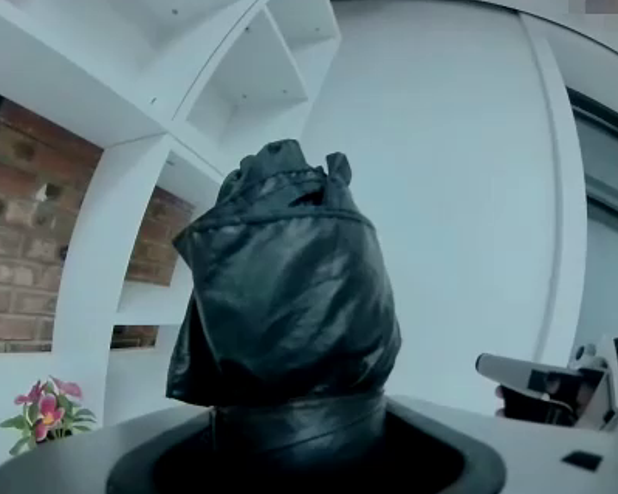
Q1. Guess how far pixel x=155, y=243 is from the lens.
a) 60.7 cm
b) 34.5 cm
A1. a

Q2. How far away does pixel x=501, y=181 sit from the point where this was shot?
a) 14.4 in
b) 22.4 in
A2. b

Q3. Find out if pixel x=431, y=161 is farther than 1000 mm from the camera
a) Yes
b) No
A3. b

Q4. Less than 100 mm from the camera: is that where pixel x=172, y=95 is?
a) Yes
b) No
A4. b

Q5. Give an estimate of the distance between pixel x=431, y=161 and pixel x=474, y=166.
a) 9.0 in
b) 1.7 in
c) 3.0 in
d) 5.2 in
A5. d

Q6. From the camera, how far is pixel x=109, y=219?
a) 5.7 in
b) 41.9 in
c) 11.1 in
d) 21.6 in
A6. c

